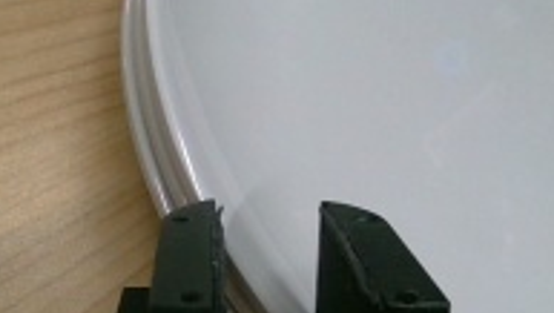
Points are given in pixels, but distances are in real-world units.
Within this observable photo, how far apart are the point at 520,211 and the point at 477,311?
0.137 ft

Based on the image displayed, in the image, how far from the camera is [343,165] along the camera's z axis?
154mm

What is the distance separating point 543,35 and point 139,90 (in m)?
0.159

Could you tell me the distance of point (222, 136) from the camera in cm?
12.8

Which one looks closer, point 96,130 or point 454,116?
point 96,130

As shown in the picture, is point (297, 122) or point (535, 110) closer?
point (297, 122)

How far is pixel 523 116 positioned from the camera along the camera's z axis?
203mm

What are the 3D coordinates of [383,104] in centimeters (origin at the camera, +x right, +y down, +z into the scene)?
(2.8, -1.4, 17.5)

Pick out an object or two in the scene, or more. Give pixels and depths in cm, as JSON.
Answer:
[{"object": "plate", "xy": [495, 136], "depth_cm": 19.2}]

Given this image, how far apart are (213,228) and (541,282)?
115mm

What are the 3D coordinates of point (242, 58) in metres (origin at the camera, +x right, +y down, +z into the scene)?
(-0.008, -0.022, 0.148)

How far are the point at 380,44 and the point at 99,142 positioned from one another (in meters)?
0.088

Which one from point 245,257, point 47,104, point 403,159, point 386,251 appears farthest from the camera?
point 403,159

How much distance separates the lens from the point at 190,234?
8.7cm

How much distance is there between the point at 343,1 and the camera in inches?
7.20

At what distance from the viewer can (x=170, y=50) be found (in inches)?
4.76

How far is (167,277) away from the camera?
76 mm

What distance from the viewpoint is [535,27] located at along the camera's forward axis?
223 millimetres
